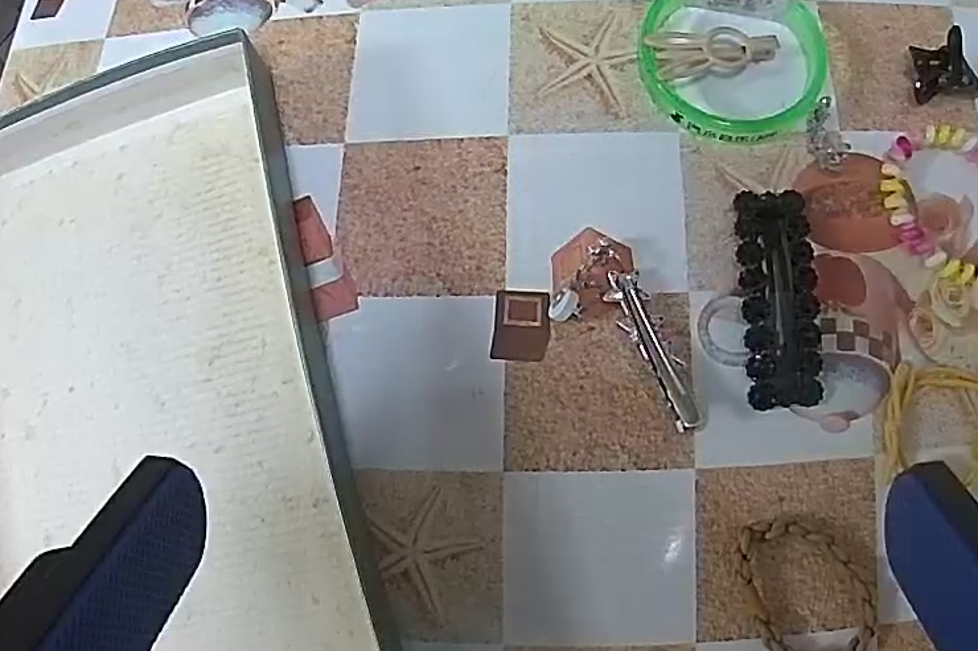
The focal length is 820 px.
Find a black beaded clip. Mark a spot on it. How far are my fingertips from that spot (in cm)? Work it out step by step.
Where the fingertips would meet: at (539, 443), depth ≈ 13.1 cm
Black beaded clip: at (777, 266), depth ≈ 28.8 cm
Ahead = object depth − fingertip depth = 28.8 − 13.1 = 15.7 cm
Right of the fingertips ≈ 8.6 cm
Down from the fingertips ≈ -2.2 cm
Total distance = √(ahead² + right² + down²) = √(15.7² + 8.6² + (-2.2)²) = 18.0 cm
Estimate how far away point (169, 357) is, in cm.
29.3
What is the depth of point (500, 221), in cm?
30.9
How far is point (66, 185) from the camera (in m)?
0.321
